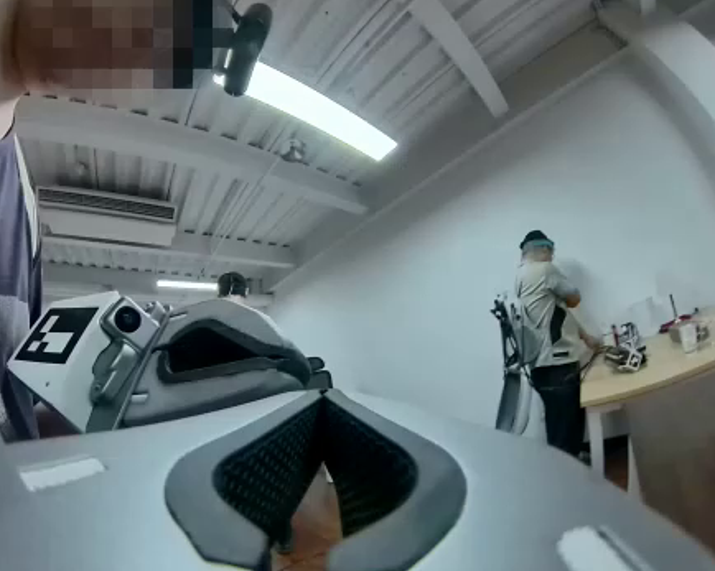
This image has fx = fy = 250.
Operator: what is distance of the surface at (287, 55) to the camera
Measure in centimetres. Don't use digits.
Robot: One hundred eighteen centimetres.
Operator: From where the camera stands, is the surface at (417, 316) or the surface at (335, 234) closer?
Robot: The surface at (417, 316).
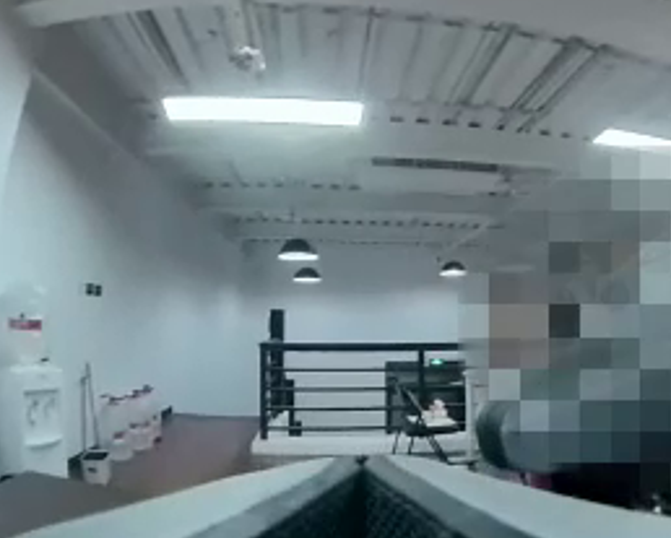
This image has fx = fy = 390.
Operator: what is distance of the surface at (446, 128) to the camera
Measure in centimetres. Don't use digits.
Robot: Three hundred thirty-eight centimetres.
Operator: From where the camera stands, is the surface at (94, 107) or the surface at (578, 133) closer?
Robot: The surface at (94, 107).
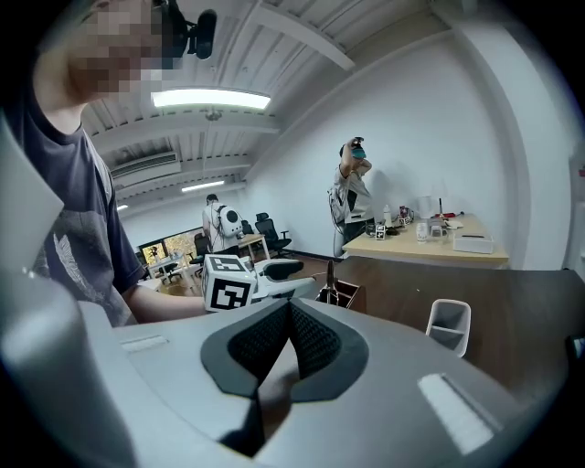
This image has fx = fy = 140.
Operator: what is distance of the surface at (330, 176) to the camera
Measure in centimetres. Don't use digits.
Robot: One hundred eighty-eight centimetres.
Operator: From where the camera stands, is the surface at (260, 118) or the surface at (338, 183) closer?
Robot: The surface at (338, 183).
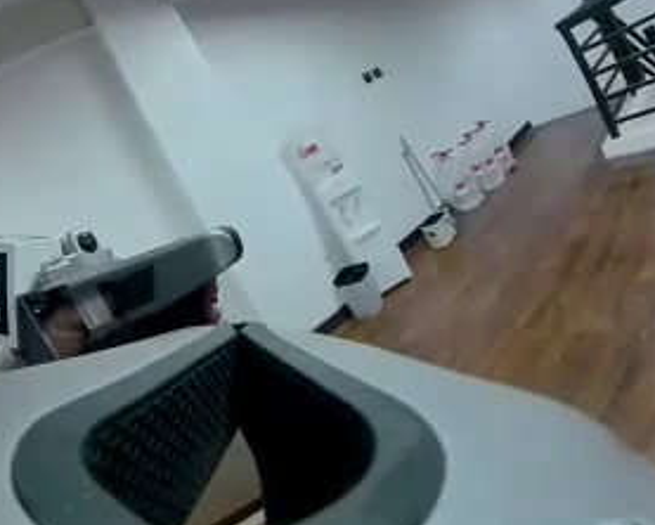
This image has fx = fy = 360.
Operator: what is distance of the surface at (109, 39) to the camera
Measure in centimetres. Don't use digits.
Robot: One hundred fifty-nine centimetres.
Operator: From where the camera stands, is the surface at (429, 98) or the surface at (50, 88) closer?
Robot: The surface at (50, 88).
